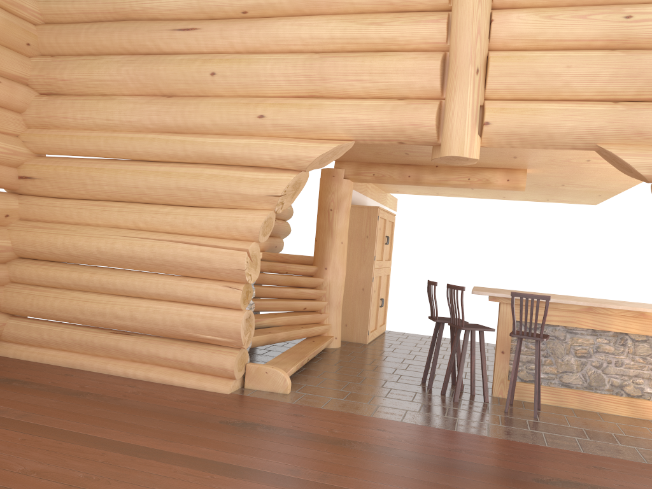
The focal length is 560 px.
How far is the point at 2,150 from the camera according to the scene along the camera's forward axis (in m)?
6.54

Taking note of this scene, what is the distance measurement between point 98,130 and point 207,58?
5.31ft

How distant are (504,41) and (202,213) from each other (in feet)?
11.7

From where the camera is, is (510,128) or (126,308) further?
(126,308)

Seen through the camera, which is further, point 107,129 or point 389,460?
point 107,129

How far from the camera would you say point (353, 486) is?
3920 millimetres

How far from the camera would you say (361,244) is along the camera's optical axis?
9.89 meters

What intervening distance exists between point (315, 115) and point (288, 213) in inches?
191

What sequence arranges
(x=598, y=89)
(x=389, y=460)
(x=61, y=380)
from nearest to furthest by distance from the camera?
(x=389, y=460) < (x=598, y=89) < (x=61, y=380)

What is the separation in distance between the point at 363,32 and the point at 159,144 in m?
2.55

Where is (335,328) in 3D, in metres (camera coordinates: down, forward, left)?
(1.37, 9.19, -0.15)

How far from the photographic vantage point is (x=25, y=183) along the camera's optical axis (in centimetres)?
691

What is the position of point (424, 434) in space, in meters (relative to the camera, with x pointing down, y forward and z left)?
(1.74, 5.18, -0.90)

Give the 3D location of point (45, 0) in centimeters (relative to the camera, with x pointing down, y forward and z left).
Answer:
(-294, 681, 338)

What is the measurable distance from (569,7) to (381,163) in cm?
411

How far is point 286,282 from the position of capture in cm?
898

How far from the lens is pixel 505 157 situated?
25.0 ft

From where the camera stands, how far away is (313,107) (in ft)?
19.1

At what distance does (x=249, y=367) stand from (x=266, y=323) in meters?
1.71

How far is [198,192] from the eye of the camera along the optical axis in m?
6.24

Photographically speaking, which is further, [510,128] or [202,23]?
[202,23]

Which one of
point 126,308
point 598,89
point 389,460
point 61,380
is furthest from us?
point 126,308

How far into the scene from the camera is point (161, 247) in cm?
618
